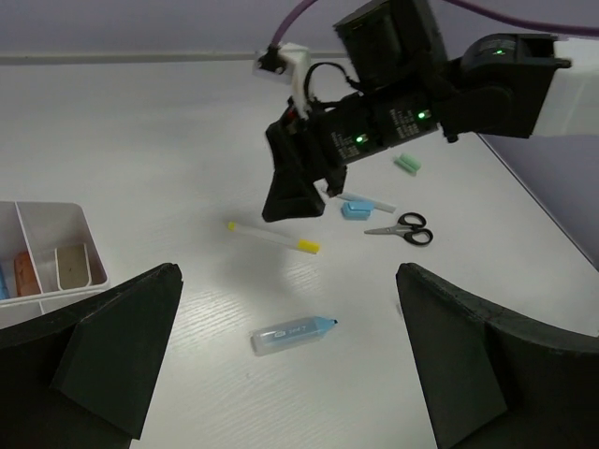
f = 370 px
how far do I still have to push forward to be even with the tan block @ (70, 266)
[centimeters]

10.9 cm

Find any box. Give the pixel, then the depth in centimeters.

(72, 221), 35.0 cm

